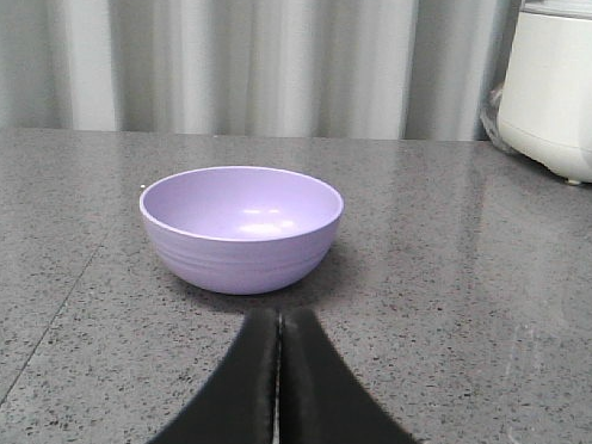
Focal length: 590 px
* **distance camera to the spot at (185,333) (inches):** 13.7
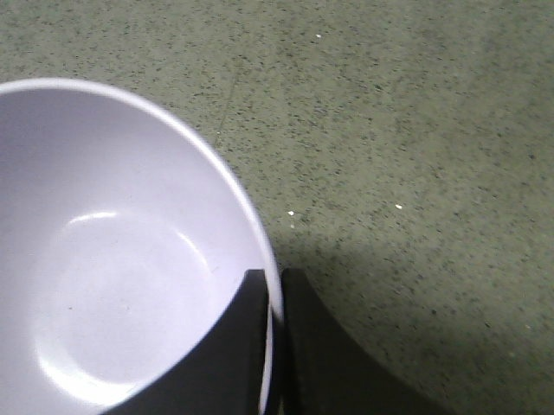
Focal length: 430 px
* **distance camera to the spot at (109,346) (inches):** 6.1
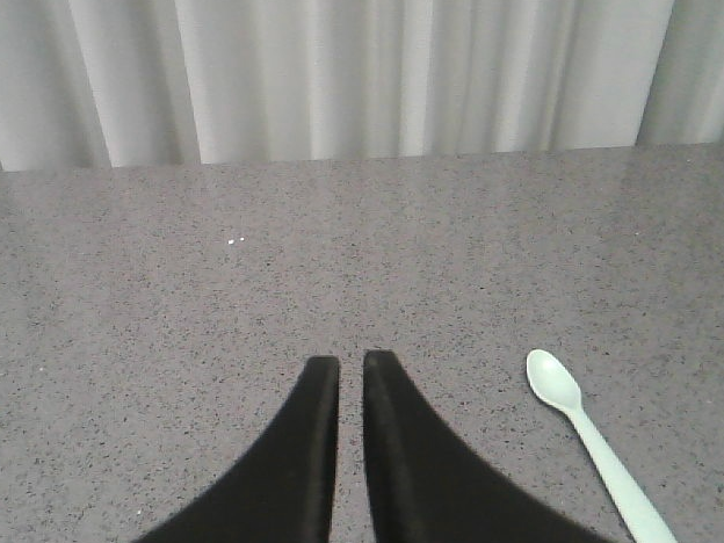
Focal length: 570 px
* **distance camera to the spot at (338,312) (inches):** 19.8
